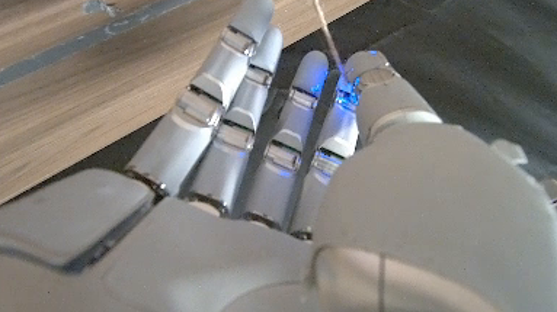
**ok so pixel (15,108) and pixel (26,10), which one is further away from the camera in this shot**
Pixel (15,108).

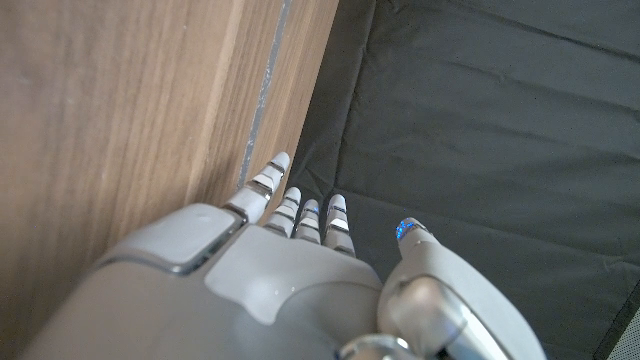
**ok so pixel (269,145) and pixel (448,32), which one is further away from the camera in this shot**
Pixel (448,32).

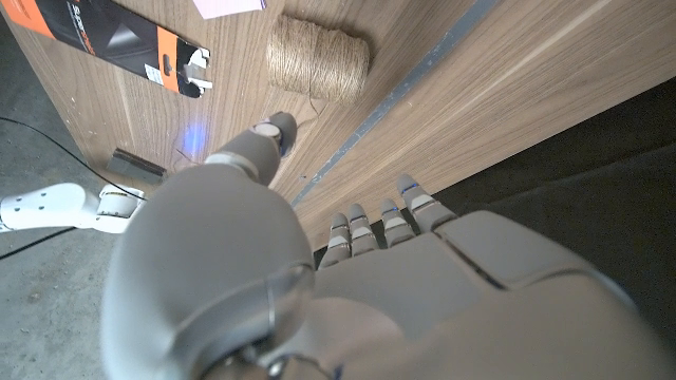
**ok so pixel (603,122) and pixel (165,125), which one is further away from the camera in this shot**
Pixel (165,125).

